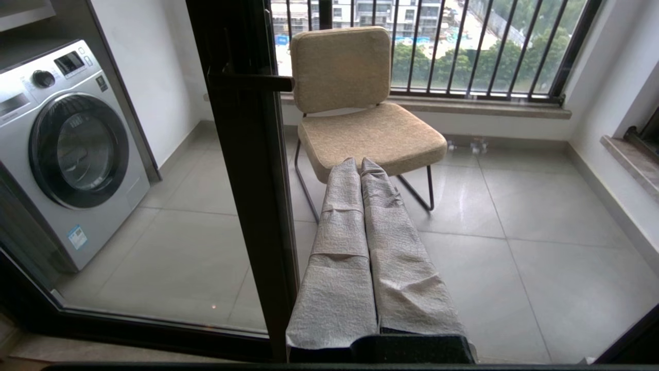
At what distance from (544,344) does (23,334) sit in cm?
187.6

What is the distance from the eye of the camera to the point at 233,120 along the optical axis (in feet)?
1.716

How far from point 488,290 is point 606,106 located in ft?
4.259

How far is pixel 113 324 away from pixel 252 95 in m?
1.132

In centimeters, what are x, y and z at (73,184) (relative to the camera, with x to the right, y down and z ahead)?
(-100.6, -4.2, 132.8)

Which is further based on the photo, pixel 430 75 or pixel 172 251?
pixel 430 75

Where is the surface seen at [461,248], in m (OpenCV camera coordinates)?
(0.614, 0.247, 1.551)

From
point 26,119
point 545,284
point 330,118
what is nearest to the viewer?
point 26,119

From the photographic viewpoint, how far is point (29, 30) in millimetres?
1348

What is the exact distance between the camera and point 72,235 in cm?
135.6

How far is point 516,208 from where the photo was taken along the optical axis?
1.722m

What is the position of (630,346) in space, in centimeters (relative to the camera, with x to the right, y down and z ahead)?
(70.6, 35.2, 78.2)

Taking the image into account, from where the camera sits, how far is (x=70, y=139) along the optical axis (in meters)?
1.291

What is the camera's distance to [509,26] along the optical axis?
1827 millimetres

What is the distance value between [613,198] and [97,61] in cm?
252.1

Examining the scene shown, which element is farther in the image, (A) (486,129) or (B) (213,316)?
(A) (486,129)

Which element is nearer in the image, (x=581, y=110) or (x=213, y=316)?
(x=213, y=316)

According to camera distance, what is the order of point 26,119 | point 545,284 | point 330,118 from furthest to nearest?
point 330,118 > point 545,284 > point 26,119

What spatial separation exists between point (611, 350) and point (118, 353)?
147.0 centimetres

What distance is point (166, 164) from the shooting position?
2.019m

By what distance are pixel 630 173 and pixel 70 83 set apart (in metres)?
2.445

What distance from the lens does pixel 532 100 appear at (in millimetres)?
2065

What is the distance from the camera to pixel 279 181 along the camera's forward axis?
24.70 inches
